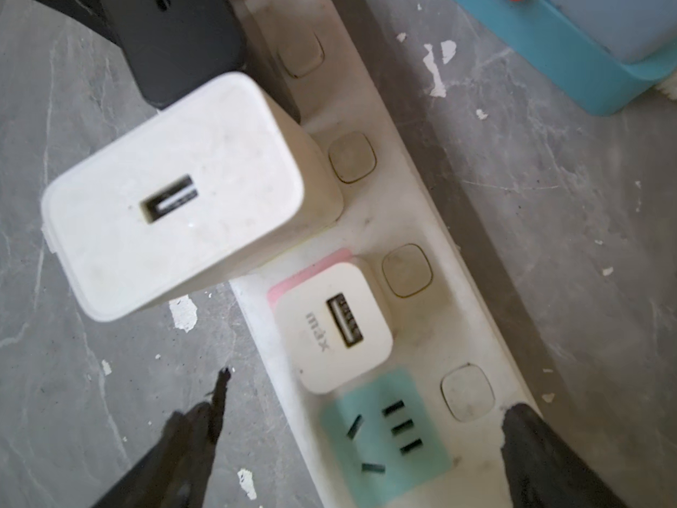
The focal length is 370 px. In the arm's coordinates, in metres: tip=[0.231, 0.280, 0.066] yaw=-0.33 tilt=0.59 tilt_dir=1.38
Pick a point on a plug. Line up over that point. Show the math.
Plug: at (330, 313)
Spot straight below the gripper: (362, 388)
Offset right in the picture ≈ -0.006 m
Offset up in the picture ≈ 0.027 m
Picture right, in the arm's axes = (cos(yaw), sin(yaw)) = (cos(-0.33), sin(-0.33)) = (0.946, -0.324)
Picture up, in the arm's axes = (-sin(yaw), cos(yaw)) = (0.324, 0.946)
Move = offset right · picture right + offset up · picture up = -0.006 · (0.946, -0.324) + 0.027 · (0.324, 0.946) = (0.003, 0.027) m
Target = tip + move = (0.231, 0.280) + (0.003, 0.027) = (0.234, 0.307) m
Length of the move = √(0.003² + 0.027²) = 0.027 m
Lined up to begin with (within 0.02 m)? 0.027 ≥ 0.02, so no
